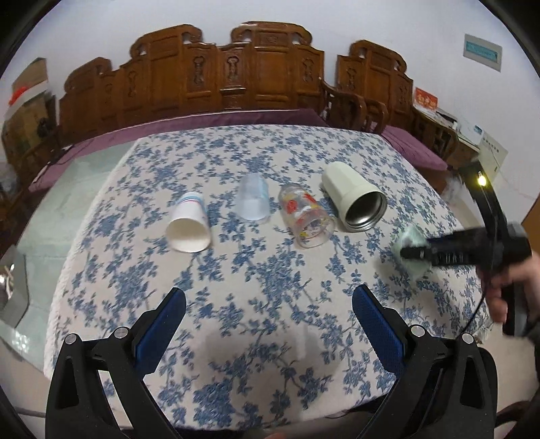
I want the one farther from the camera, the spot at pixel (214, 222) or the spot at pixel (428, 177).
the spot at pixel (428, 177)
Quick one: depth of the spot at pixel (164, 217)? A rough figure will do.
14 inches
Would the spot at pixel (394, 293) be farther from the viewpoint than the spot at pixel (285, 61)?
no
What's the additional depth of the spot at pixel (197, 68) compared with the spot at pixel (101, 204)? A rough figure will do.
23 inches
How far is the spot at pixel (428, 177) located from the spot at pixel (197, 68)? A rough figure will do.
63 inches
